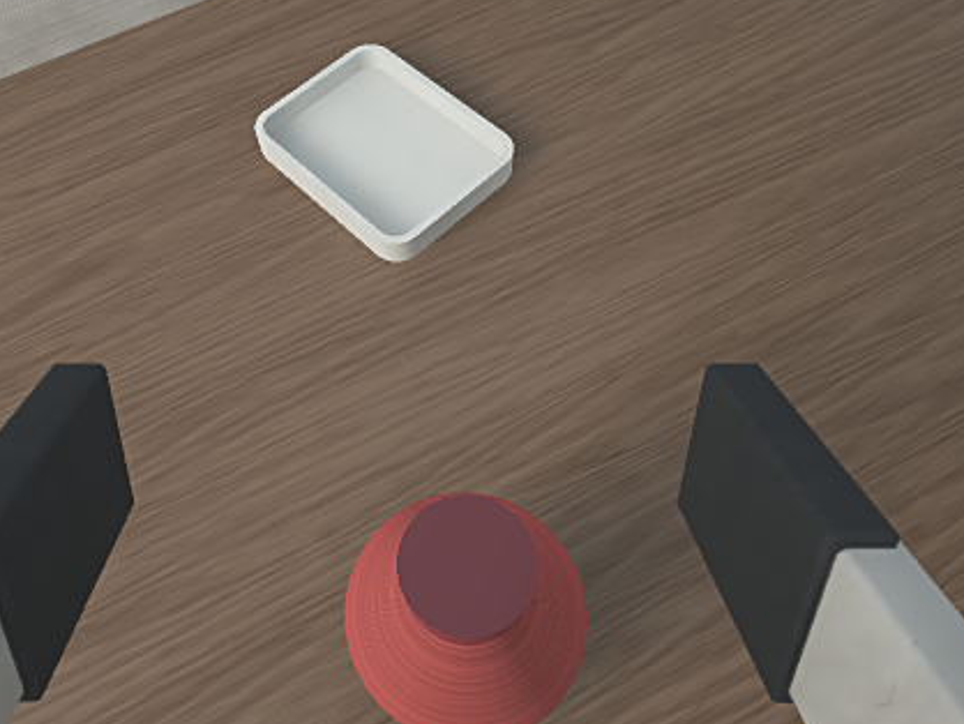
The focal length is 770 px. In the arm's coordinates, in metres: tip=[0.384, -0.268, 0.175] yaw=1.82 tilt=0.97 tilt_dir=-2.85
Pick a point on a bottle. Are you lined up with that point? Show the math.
Bottle: pixel (467, 600)
Spot straight below the gripper: (427, 565)
Error right in the picture ≈ 0.008 m
Error up in the picture ≈ -0.007 m
Picture right, in the arm's axes = (cos(yaw), sin(yaw)) = (cos(1.82), sin(1.82)) = (-0.247, 0.969)
Picture up, in the arm's axes = (-sin(yaw), cos(yaw)) = (-0.969, -0.247)
Move = error right × picture right + error up × picture up = 0.008 × (-0.247, 0.969) + (-0.007) × (-0.969, -0.247) = (0.005, 0.009) m
Goal = tip + move = (0.384, -0.268) + (0.005, 0.009) = (0.389, -0.259) m
Length of the move = √(0.005² + 0.009²) = 0.010 m
Lined up (within 0.02 m)? 0.010 < 0.02, so yes
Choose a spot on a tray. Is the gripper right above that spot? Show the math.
Tray: pixel (386, 151)
Spot straight below the gripper: (427, 565)
Error right in the picture ≈ -0.028 m
Error up in the picture ≈ 0.293 m
Picture right, in the arm's axes = (cos(yaw), sin(yaw)) = (cos(1.82), sin(1.82)) = (-0.247, 0.969)
Picture up, in the arm's axes = (-sin(yaw), cos(yaw)) = (-0.969, -0.247)
Move = error right × picture right + error up × picture up = -0.028 × (-0.247, 0.969) + 0.293 × (-0.969, -0.247) = (-0.277, -0.100) m
Goal = tip + move = (0.384, -0.268) + (-0.277, -0.100) = (0.107, -0.368) m
Length of the move = √((-0.277)² + (-0.100)²) = 0.294 m
Lined up (within 0.02 m)? 0.294 ≥ 0.02, so no
